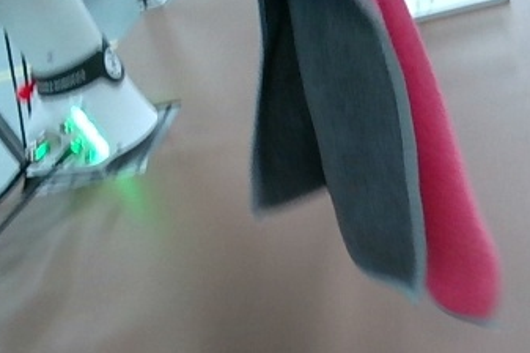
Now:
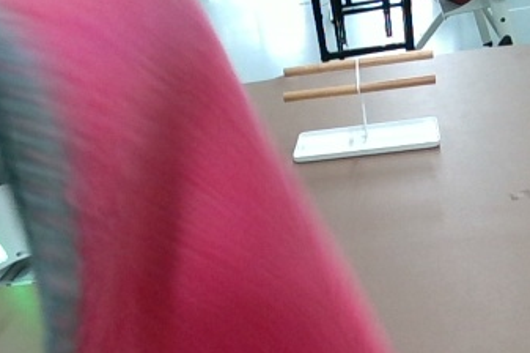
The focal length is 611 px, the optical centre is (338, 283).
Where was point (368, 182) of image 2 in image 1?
[438, 43]
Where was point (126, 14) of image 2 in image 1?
out of view
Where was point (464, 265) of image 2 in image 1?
out of view
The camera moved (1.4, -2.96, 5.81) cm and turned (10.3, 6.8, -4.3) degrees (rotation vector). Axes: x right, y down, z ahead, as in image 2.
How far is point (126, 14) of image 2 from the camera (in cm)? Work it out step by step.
Same point in image 1: out of view, so can't triangulate
Estimated depth ≈ 12.6 cm
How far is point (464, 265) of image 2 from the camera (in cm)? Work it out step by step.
Same point in image 1: out of view, so can't triangulate
Estimated depth ≈ 69.8 cm
